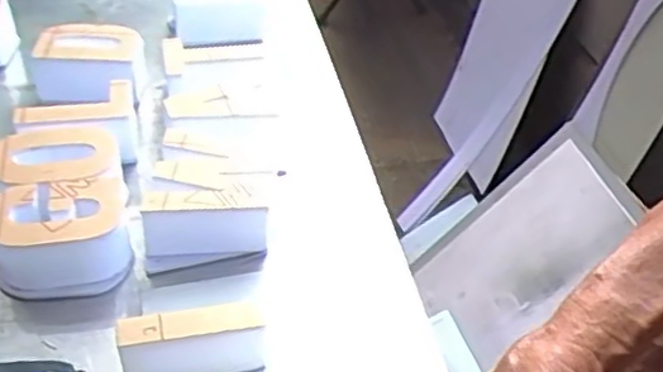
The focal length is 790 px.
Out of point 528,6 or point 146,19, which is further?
point 528,6

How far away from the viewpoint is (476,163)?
1.612 m

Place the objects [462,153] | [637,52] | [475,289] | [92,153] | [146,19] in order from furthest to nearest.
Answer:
[462,153] > [475,289] > [637,52] > [146,19] > [92,153]

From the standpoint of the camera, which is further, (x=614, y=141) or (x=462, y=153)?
(x=462, y=153)

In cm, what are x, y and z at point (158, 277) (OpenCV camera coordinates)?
(-11.6, 6.1, 52.5)

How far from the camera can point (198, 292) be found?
0.513 meters

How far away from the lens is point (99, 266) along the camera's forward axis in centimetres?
50.8

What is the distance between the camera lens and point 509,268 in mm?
1388

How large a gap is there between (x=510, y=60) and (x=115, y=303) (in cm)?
118.1

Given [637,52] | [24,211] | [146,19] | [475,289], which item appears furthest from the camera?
[475,289]

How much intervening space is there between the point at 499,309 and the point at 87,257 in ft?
3.160

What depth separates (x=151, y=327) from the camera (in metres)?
0.435

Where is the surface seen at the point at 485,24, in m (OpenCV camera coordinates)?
(0.328, -0.344, 1.694)

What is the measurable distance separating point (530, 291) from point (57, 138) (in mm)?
948

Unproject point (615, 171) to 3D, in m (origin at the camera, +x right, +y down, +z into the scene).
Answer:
(0.469, -0.024, 1.313)

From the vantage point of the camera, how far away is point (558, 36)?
1.472m

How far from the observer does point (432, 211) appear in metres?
1.619

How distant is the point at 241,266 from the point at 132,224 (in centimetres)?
8.6

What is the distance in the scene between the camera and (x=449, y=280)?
1.427 m

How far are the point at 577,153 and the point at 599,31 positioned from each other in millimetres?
278

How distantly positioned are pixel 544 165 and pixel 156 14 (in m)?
0.835

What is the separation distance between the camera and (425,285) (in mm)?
1455

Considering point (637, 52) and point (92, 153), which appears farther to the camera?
point (637, 52)
